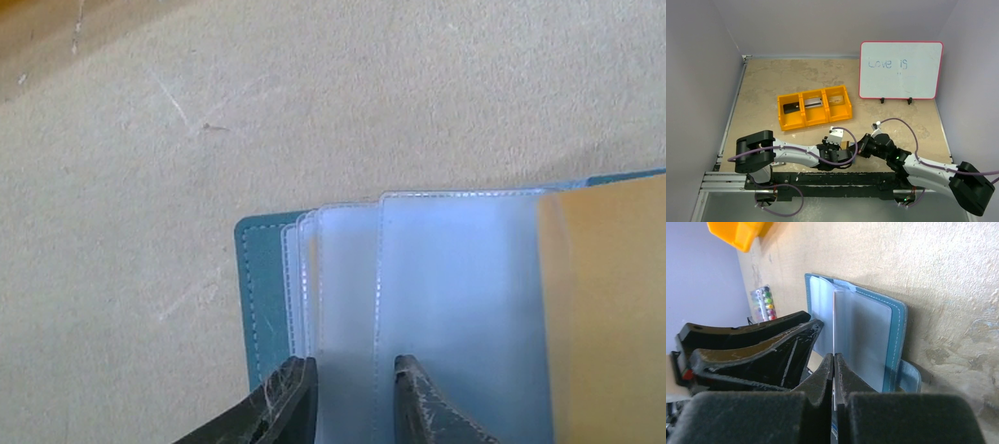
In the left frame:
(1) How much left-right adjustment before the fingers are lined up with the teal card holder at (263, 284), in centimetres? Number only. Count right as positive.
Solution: -2.7
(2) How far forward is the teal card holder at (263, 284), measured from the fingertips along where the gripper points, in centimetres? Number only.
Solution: 2.5
